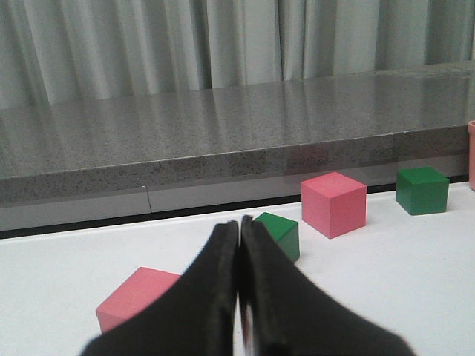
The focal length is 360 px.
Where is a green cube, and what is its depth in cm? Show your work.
Location: (421, 187)
Edges: (422, 167), (422, 213)
Size in the image = 213 - 167 = 46 px
Physical size ≈ 6.5 cm
Depth = focal length × physical size / size in the image = 360 × 6.5 / 46 = 50.9 cm
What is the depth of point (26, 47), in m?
1.09
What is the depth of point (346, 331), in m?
0.06
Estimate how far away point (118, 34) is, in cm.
109.1
